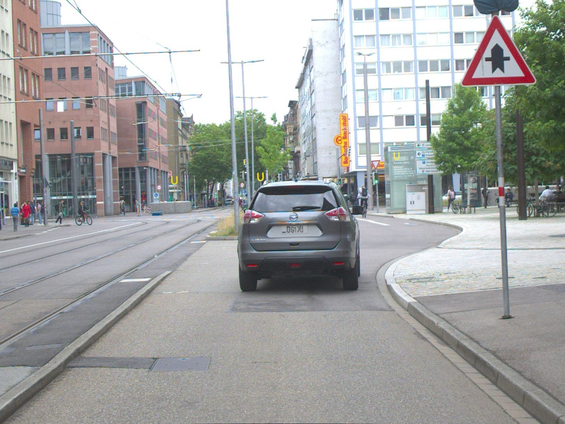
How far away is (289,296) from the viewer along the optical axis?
17756 millimetres

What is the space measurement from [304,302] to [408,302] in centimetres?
150

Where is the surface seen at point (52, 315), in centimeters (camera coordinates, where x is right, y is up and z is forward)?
(-294, -132, 1544)

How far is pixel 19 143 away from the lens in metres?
79.3

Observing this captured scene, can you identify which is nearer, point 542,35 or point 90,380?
point 90,380

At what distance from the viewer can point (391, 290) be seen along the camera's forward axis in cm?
1871

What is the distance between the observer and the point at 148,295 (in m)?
17.4

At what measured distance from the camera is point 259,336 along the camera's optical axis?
13016 millimetres

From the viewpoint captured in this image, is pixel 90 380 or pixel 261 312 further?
pixel 261 312

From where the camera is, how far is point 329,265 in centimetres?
1735

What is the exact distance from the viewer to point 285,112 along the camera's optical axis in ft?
230

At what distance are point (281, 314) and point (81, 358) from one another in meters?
4.54

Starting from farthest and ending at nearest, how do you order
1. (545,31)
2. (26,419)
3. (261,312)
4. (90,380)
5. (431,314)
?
(545,31)
(261,312)
(431,314)
(90,380)
(26,419)

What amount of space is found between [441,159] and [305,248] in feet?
192

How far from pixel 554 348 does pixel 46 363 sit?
4442 mm

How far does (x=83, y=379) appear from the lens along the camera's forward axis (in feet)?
33.0

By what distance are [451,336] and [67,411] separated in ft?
16.9

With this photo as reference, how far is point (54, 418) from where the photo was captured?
8250mm

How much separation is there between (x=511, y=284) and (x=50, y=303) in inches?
257

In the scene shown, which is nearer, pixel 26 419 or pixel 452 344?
pixel 26 419

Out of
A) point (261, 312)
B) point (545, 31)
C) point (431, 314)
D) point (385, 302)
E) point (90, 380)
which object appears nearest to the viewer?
point (90, 380)

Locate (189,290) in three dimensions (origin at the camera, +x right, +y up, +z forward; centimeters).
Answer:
(-146, -123, 1896)

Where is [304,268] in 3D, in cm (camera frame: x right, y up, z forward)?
(31, -80, 1732)
